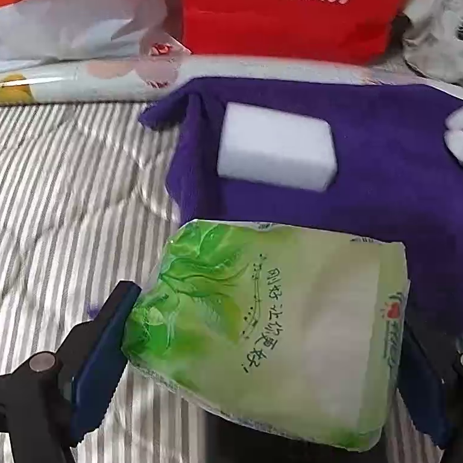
Dragging both straight at the camera, does the white sponge block at column 278, row 149 reach it before the green tissue pack?
1. yes 2. no
2.
Starting a slow downward pan at the top of the picture, which would a viewer see before the other: the white sponge block at column 278, row 149 or the green tissue pack?
1. the white sponge block 2. the green tissue pack
1.
